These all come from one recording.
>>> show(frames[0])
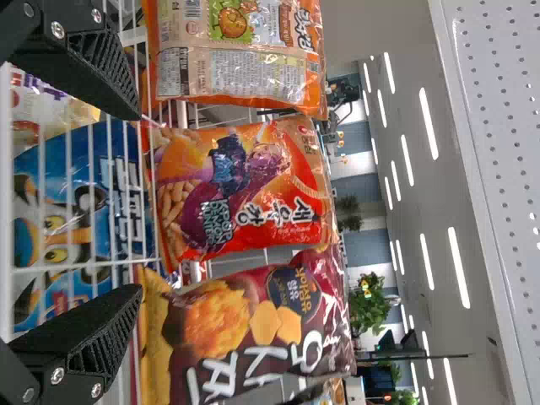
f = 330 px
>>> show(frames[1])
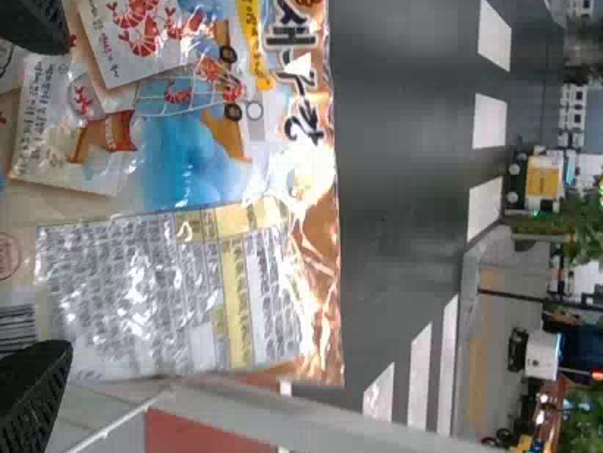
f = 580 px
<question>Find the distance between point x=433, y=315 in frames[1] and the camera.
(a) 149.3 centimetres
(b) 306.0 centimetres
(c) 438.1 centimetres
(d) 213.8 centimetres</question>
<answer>c</answer>
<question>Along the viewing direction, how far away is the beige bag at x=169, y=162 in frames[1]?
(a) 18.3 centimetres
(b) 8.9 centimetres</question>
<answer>a</answer>
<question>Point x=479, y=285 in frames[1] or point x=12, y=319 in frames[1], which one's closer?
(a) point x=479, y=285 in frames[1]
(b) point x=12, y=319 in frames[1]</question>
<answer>b</answer>
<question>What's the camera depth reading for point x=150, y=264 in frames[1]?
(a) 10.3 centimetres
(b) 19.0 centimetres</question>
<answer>b</answer>
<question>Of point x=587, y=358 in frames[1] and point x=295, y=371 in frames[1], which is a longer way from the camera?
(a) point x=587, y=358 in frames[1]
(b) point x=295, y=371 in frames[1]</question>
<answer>a</answer>
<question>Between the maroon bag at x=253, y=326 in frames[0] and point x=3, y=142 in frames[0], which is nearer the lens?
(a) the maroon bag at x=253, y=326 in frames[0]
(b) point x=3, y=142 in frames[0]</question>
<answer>b</answer>
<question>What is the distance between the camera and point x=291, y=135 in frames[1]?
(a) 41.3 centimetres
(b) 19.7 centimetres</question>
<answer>b</answer>
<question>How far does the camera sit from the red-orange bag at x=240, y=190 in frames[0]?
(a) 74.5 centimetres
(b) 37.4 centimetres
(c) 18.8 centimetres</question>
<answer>b</answer>
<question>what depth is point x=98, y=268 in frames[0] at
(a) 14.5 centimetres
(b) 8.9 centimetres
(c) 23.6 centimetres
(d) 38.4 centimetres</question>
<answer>d</answer>
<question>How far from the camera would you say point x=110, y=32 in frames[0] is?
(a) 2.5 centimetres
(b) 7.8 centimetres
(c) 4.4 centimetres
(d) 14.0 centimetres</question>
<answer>d</answer>
